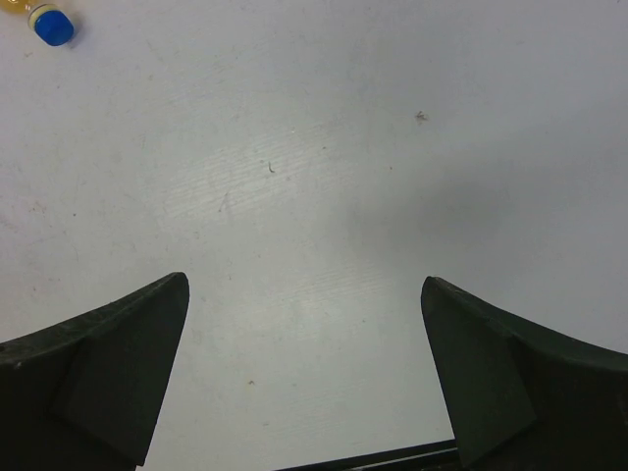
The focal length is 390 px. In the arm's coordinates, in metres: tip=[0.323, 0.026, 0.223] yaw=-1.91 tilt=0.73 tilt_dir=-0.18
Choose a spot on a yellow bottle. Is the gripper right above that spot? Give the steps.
Yellow bottle: pixel (49, 22)
Spot straight below the gripper: (338, 220)
Error right in the picture: about -0.259 m
Error up in the picture: about 0.174 m
Picture right, in the arm's axes = (cos(yaw), sin(yaw)) = (cos(-1.91), sin(-1.91)) = (-0.333, -0.943)
Picture up, in the arm's axes = (-sin(yaw), cos(yaw)) = (0.943, -0.333)
Move = error right * picture right + error up * picture up = -0.259 * (-0.333, -0.943) + 0.174 * (0.943, -0.333) = (0.250, 0.186) m
New position = tip + move = (0.323, 0.026) + (0.250, 0.186) = (0.573, 0.212) m
Length of the move = sqrt(0.250^2 + 0.186^2) = 0.312 m
Lined up (within 0.02 m)? 0.312 >= 0.02, so no
